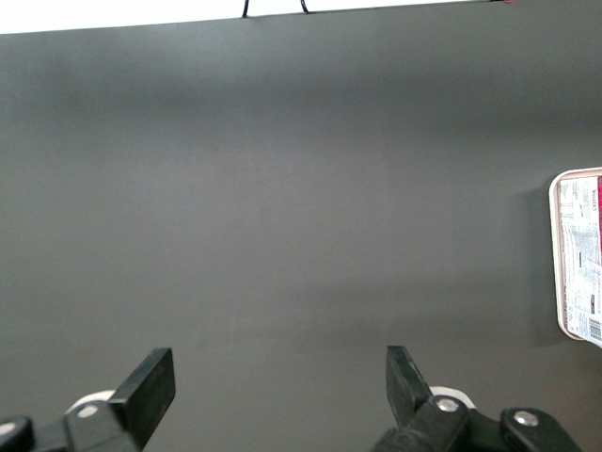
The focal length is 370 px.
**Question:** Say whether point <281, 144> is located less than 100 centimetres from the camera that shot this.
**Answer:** yes

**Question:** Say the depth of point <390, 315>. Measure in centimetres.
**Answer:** ~58.6 centimetres

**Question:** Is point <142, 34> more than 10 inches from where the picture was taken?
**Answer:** yes

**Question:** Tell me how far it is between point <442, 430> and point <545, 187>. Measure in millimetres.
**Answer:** ~600 millimetres

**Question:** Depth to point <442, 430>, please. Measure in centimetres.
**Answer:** ~8.6 centimetres

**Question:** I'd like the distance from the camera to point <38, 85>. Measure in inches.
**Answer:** ~22.3 inches

